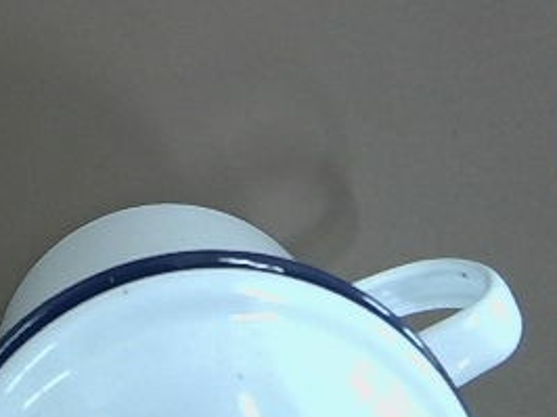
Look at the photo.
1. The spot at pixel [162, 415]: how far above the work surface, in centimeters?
11.9
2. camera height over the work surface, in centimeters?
27.8
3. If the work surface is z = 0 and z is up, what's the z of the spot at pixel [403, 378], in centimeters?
11.5
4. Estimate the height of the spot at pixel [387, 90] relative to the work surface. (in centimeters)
0.0
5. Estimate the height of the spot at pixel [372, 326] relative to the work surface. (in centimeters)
11.4
